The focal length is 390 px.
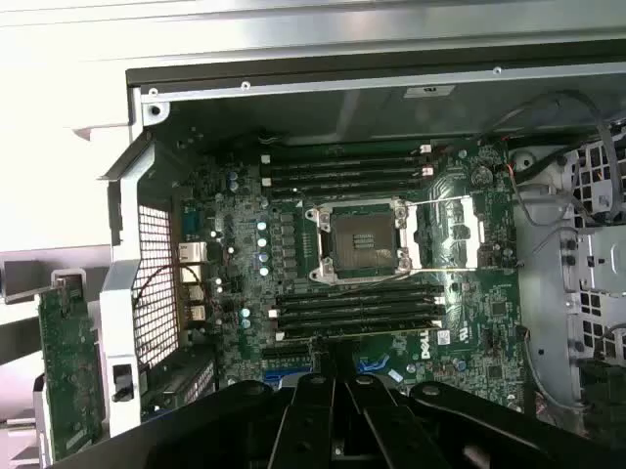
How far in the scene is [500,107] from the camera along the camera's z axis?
28.6 cm

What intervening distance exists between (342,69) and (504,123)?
0.631 feet

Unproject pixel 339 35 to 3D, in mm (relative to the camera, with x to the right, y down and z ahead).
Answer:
(15, -107, 201)

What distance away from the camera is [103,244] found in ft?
1.209

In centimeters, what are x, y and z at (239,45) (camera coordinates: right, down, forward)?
(-3.8, -10.1, 19.9)

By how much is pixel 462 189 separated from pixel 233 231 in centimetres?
21.4

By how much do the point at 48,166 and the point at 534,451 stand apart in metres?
0.436

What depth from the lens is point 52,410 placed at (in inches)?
11.26

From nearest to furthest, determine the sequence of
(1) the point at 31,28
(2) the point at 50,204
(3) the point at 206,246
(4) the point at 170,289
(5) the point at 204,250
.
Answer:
(1) the point at 31,28 → (4) the point at 170,289 → (5) the point at 204,250 → (3) the point at 206,246 → (2) the point at 50,204

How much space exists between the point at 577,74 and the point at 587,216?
16.9 cm

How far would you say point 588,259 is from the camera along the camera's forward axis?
0.279 m

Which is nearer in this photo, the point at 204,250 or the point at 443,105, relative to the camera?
the point at 443,105

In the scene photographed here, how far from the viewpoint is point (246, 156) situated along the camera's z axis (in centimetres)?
35.2

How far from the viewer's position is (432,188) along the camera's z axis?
353 millimetres

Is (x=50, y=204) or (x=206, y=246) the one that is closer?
(x=206, y=246)

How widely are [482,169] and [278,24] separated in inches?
9.42

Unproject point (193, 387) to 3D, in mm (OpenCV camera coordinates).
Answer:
(-86, 107, 277)

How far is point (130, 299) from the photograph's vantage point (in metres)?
0.202

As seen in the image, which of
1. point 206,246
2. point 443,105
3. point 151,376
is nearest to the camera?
point 151,376

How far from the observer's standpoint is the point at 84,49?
0.196 meters

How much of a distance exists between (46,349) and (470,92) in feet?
1.162

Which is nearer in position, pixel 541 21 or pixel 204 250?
pixel 541 21

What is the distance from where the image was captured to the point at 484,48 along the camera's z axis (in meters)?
0.207
